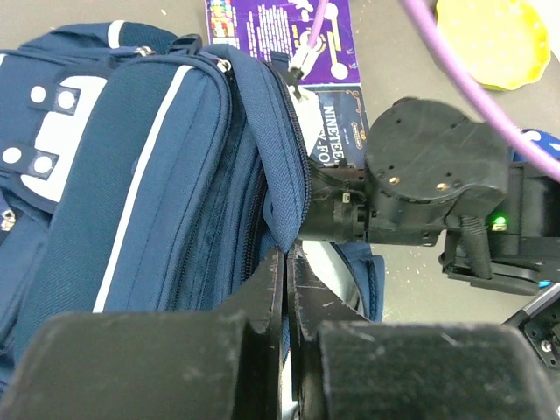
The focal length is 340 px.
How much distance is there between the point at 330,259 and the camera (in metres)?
0.274

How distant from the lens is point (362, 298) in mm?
275

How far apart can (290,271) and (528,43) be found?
653mm

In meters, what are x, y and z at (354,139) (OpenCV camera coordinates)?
(0.092, -0.092, 0.445)

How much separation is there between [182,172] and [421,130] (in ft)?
0.389

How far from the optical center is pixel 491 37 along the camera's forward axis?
1.761 ft

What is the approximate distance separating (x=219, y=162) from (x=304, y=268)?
0.234 ft

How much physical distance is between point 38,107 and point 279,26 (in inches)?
13.25

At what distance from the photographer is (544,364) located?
16.94 inches

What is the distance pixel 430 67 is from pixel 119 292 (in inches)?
20.96

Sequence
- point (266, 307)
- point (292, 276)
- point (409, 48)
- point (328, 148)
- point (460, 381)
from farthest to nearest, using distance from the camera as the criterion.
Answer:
point (409, 48)
point (328, 148)
point (292, 276)
point (266, 307)
point (460, 381)

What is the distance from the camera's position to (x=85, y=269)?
0.159 metres

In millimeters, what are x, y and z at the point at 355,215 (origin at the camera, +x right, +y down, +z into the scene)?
(49, 4, 238)

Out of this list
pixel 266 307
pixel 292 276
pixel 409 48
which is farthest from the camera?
pixel 409 48

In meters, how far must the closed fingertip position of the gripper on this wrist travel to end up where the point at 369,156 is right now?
0.068

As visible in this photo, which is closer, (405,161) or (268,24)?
(405,161)

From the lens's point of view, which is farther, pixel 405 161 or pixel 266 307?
pixel 405 161

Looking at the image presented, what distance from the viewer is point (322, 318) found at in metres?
0.075

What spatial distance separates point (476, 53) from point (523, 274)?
44.8cm

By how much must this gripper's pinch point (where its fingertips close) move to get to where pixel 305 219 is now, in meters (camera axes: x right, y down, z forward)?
(0.014, -0.013, 0.097)

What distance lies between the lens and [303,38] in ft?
1.519

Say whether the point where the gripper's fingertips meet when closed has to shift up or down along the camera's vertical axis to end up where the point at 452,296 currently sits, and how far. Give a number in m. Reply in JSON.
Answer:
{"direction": "down", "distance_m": 0.091}

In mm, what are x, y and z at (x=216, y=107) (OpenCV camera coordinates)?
(-31, -48, 158)

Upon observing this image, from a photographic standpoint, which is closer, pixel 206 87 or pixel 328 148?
pixel 206 87

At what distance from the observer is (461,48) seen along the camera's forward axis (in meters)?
0.520

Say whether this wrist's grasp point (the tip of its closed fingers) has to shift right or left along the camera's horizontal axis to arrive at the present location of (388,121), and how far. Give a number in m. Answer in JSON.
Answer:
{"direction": "right", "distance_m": 0.053}

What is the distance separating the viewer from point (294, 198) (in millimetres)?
134
